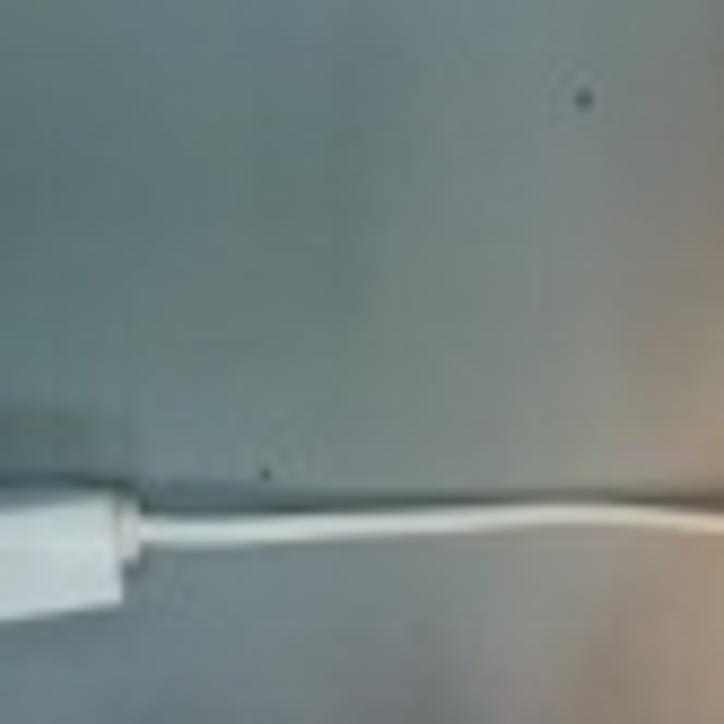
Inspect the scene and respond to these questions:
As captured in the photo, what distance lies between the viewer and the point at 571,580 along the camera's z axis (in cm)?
35.5

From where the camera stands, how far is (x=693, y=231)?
32.3 cm

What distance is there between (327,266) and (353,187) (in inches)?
0.80

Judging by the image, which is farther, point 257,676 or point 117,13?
point 257,676

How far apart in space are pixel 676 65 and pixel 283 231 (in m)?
0.099

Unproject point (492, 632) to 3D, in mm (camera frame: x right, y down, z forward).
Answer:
(36, 74, 360)

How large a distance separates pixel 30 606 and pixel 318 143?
13.5cm

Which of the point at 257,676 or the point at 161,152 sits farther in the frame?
the point at 257,676

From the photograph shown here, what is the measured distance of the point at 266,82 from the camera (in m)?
0.312

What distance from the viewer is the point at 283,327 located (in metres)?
0.330

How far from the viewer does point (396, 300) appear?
328 millimetres

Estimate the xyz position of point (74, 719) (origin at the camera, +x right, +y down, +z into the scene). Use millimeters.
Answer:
(-81, 101, 370)

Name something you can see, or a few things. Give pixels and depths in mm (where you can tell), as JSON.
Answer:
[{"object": "inline switch", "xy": [21, 553], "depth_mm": 324}, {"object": "white cable", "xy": [475, 527]}]

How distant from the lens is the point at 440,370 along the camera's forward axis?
334 mm

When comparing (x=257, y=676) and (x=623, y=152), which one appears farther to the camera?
(x=257, y=676)

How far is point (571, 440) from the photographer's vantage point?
0.340 m

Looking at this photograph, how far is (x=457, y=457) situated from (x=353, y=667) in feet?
0.229

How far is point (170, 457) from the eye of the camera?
34.2 cm
